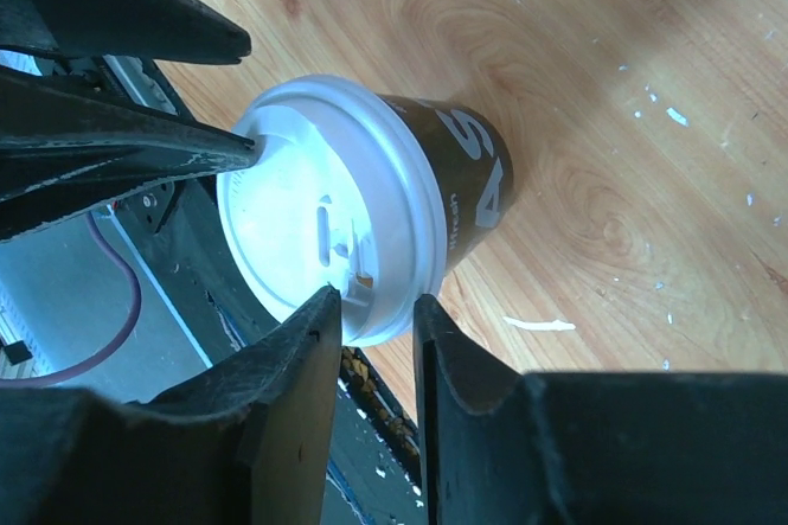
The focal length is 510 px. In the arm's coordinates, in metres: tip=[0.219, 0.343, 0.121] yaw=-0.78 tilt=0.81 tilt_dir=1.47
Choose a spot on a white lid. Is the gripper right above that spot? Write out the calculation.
White lid: pixel (326, 210)
Going straight down, the gripper lands at: (376, 299)
Error right in the image: about -0.014 m
Error up in the image: about 0.026 m
Image right, in the arm's axes = (cos(yaw), sin(yaw)) = (cos(-0.78), sin(-0.78)) = (0.711, -0.703)
Image up, in the arm's axes = (-sin(yaw), cos(yaw)) = (0.703, 0.711)
Move = error right * image right + error up * image up = -0.014 * (0.711, -0.703) + 0.026 * (0.703, 0.711) = (0.008, 0.028) m
Goal = tip + move = (0.219, 0.343) + (0.008, 0.028) = (0.227, 0.371) m
Distance to move = sqrt(0.008^2 + 0.028^2) = 0.029 m
Lined up (within 0.02 m)? 0.029 >= 0.02, so no
